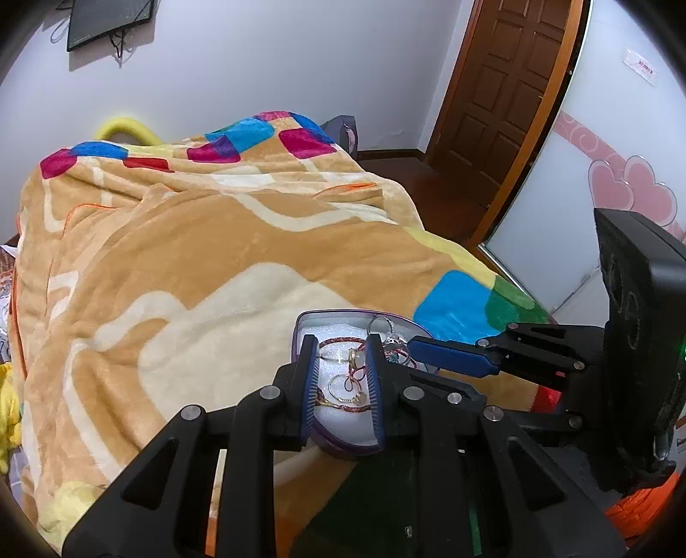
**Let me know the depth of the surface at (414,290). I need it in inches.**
The surface at (414,290) lies at roughly 9.4 inches from the camera.

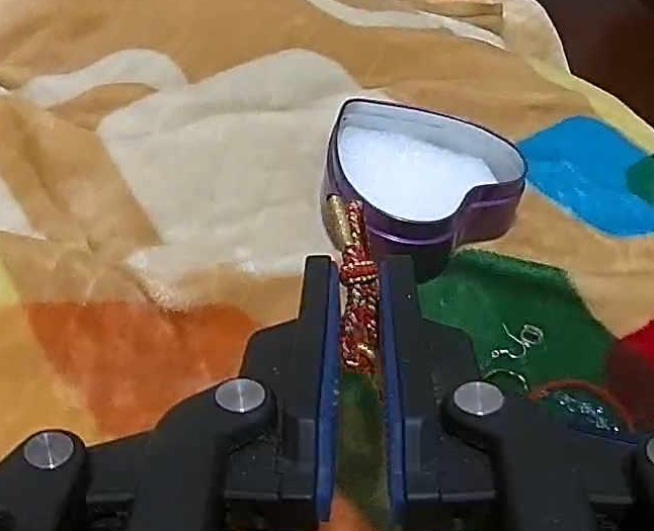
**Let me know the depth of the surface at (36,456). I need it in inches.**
The surface at (36,456) lies at roughly 2.8 inches from the camera.

